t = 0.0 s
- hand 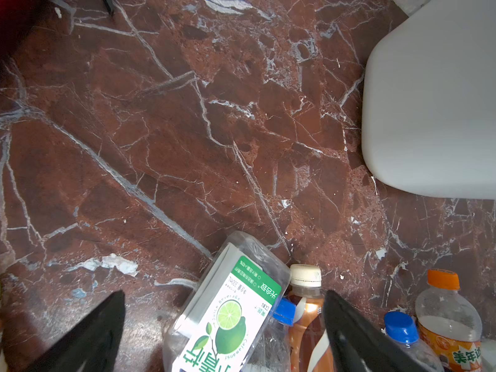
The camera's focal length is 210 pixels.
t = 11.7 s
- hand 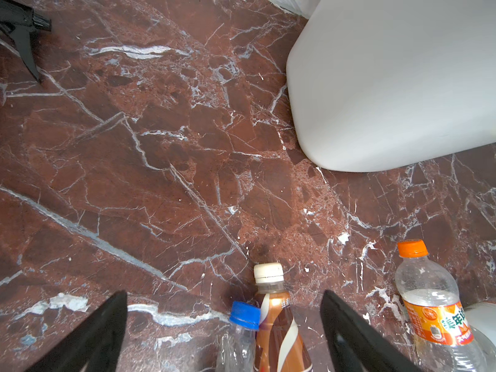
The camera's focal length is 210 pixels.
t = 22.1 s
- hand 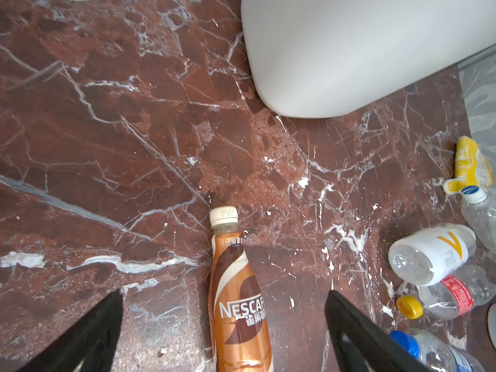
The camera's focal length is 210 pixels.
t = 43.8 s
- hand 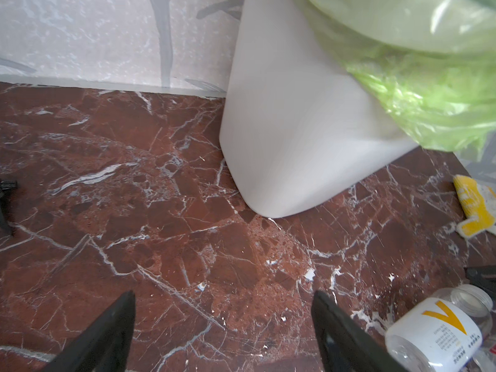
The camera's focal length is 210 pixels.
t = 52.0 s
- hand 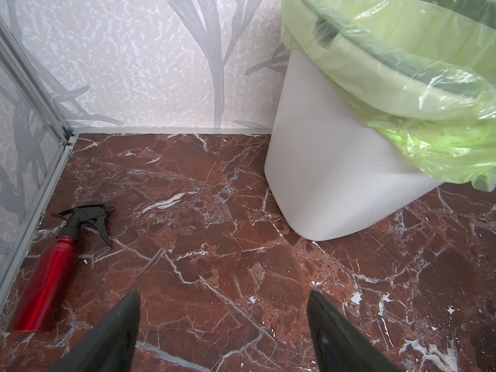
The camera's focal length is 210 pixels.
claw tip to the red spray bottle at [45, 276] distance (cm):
33
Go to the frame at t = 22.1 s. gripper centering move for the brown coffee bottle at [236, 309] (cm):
1 right / 10 down
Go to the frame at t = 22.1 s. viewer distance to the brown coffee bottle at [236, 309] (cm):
19
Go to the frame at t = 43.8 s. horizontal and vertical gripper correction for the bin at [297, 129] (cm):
7 right / 5 up
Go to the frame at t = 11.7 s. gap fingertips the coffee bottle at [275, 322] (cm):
15
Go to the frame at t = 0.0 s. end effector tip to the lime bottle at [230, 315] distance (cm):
10
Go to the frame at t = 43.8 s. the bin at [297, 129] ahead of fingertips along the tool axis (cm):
13
